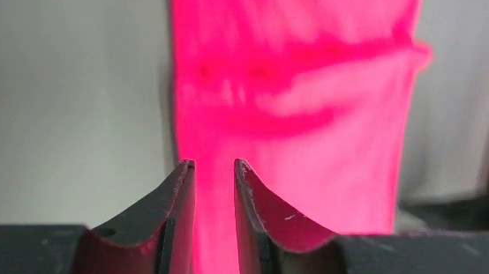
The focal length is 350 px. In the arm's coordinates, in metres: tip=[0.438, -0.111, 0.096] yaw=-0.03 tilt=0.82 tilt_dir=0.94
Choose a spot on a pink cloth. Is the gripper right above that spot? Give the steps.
Pink cloth: pixel (299, 58)
Going straight down, the gripper lands at: (150, 131)
Gap right in the picture: about 0.109 m
Gap up in the picture: about 0.042 m
Picture right, in the arm's axes = (cos(yaw), sin(yaw)) = (cos(-0.03), sin(-0.03)) = (1.000, -0.030)
Picture up, in the arm's axes = (-sin(yaw), cos(yaw)) = (0.030, 1.000)
Move = gap right * picture right + gap up * picture up = 0.109 * (1.000, -0.030) + 0.042 * (0.030, 1.000) = (0.110, 0.039) m
Goal = tip + move = (0.438, -0.111) + (0.110, 0.039) = (0.548, -0.072) m
Length of the move = sqrt(0.110^2 + 0.039^2) = 0.117 m
Lined up (within 0.02 m)? 0.117 >= 0.02, so no
